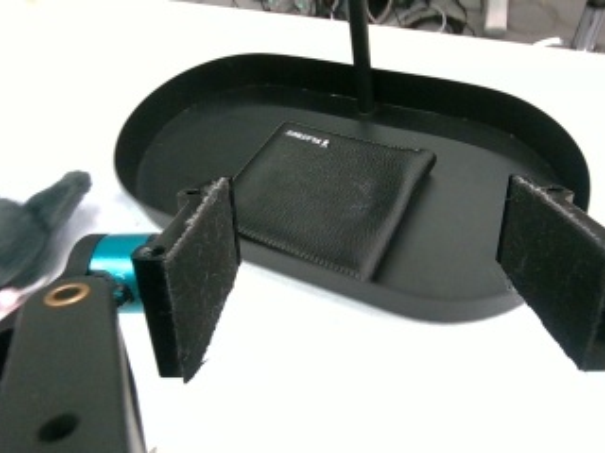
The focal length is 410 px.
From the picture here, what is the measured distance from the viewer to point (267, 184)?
0.258 meters

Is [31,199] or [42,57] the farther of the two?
[42,57]

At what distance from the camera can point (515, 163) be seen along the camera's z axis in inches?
9.61

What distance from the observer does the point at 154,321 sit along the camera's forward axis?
0.254 ft

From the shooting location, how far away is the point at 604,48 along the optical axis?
1.266m

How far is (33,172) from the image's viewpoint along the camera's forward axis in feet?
1.088

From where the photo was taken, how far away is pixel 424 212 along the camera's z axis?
9.29 inches

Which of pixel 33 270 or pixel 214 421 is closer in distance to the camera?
pixel 214 421

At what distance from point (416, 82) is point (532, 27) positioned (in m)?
1.441

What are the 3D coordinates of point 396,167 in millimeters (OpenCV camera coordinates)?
(57, -36, 245)

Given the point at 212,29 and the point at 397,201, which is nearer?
the point at 397,201

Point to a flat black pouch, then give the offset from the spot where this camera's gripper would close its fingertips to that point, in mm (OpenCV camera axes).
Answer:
[333, 199], offset (1, -23, 132)

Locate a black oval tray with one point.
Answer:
(464, 291)

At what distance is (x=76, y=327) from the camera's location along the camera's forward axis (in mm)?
66

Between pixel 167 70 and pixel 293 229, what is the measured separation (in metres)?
0.238

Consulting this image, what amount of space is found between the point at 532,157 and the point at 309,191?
0.140 m

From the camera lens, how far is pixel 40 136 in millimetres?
358

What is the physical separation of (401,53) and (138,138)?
0.232 metres

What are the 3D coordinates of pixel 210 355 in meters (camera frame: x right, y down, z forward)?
(-0.047, 0.067, 0.215)
